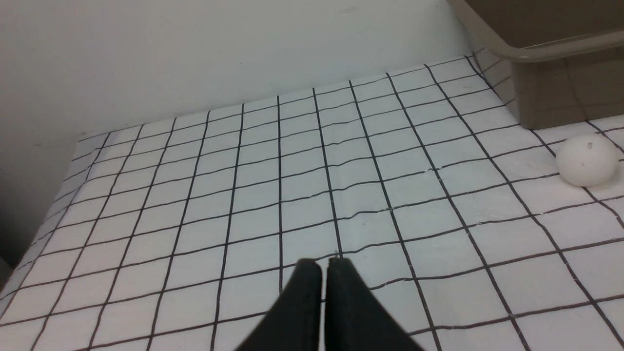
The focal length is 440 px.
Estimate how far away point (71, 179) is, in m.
0.537
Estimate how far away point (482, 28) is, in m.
0.410
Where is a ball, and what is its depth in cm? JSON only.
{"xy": [586, 160], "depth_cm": 32.5}
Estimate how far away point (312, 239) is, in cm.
36.5
